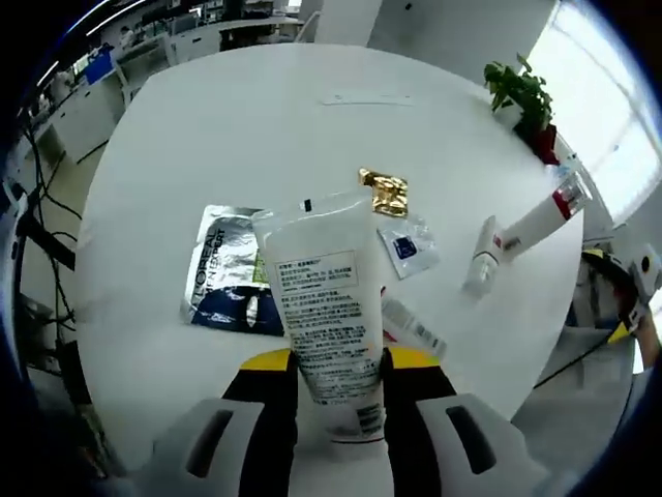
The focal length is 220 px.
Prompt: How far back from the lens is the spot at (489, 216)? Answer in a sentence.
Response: The z-distance from the camera to the spot at (489, 216) is 25.8 centimetres.

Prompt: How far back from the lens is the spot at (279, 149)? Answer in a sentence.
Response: The z-distance from the camera to the spot at (279, 149) is 25.6 centimetres.

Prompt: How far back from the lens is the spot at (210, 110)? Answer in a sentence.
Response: The z-distance from the camera to the spot at (210, 110) is 28.2 centimetres.

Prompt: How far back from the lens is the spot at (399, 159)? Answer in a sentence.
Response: The z-distance from the camera to the spot at (399, 159) is 28.9 centimetres.

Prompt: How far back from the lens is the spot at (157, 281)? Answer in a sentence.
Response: The z-distance from the camera to the spot at (157, 281) is 15.9 centimetres.

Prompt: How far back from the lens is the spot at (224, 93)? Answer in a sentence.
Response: The z-distance from the camera to the spot at (224, 93) is 31.2 centimetres.

